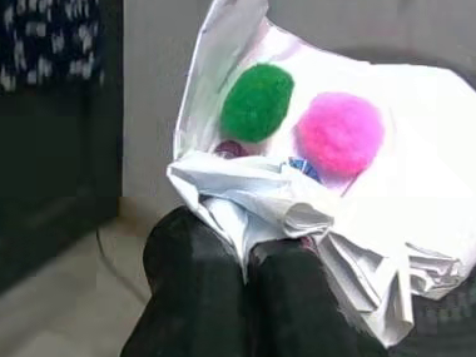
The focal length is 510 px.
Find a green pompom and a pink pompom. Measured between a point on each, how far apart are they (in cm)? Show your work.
Green pompom: at (256, 104), depth ≈ 11.0 cm
Pink pompom: at (340, 129), depth ≈ 11.4 cm
Difference across the image ≈ 2.0 cm
Depth difference = 11.4 - 11.0 = 0.4 cm
Distance = sqrt(difference across the image^2 + depth difference^2) = sqrt(2.0^2 + 0.4^2) = 2.0 cm
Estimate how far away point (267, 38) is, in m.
0.121
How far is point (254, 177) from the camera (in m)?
0.091
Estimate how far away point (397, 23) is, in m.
0.968
